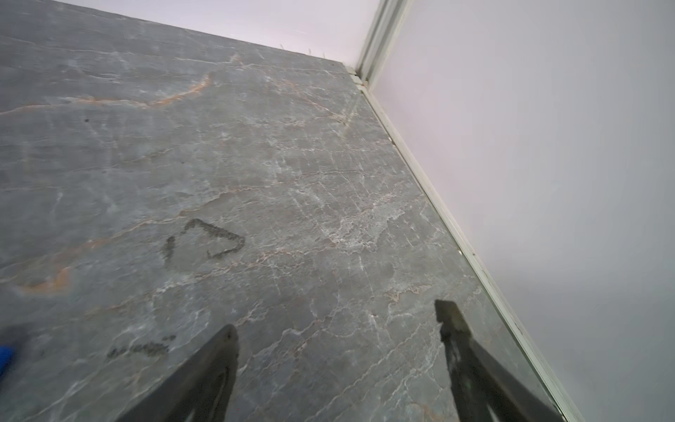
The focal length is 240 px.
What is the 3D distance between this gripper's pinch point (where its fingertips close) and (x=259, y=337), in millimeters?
77

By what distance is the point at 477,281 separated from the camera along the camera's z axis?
0.781 feet

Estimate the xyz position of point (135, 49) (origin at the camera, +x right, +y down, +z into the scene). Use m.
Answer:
(-0.218, -0.151, 0.249)

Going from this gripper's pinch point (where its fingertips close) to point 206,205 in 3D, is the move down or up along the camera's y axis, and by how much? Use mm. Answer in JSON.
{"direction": "up", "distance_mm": 49}

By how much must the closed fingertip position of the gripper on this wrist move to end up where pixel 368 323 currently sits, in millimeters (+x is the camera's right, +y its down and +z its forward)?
(21, 33, 81)

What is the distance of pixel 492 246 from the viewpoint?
28.2 cm

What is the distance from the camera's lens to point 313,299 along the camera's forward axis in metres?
0.171

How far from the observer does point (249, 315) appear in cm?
15.1

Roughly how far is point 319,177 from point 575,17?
277 millimetres

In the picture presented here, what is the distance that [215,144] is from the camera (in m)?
0.217

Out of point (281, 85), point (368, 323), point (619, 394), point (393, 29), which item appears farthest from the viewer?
point (393, 29)

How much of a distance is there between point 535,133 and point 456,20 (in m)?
0.180

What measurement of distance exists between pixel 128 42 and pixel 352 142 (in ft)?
0.853

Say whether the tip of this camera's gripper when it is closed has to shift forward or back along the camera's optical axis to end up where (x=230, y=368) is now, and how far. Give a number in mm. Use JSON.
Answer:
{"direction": "forward", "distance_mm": 39}

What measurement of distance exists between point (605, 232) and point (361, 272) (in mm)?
217

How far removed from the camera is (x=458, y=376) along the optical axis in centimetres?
8.0

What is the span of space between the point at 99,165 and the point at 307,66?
28.2 centimetres

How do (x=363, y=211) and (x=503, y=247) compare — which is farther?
(x=503, y=247)

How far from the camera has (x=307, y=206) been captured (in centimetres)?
21.5

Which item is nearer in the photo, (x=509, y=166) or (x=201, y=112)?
(x=201, y=112)

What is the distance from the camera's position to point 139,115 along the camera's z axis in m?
0.205

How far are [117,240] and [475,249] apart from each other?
1.141ft

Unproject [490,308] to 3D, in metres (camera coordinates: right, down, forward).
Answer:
(0.141, 0.094, 0.224)

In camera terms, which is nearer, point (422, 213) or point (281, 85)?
point (422, 213)

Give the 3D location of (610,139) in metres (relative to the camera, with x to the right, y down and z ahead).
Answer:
(0.234, -0.052, 0.206)

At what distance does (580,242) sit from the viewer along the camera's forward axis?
0.219 metres

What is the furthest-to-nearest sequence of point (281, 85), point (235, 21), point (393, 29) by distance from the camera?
1. point (393, 29)
2. point (235, 21)
3. point (281, 85)
